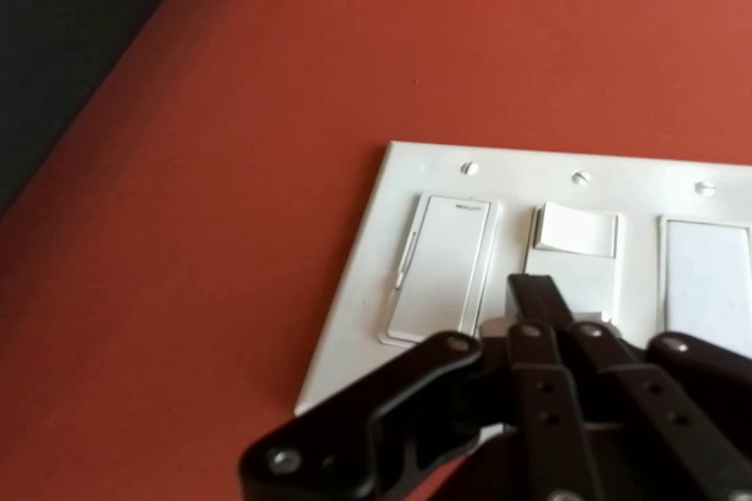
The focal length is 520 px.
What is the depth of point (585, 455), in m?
0.077
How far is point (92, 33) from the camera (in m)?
0.237
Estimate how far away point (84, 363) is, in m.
0.197
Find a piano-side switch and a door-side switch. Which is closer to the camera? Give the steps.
Piano-side switch: pixel (439, 269), depth ~ 18.2 cm
Door-side switch: pixel (714, 284), depth ~ 16.2 cm
Comparison: 16.2 < 18.2
Closer to the camera: door-side switch
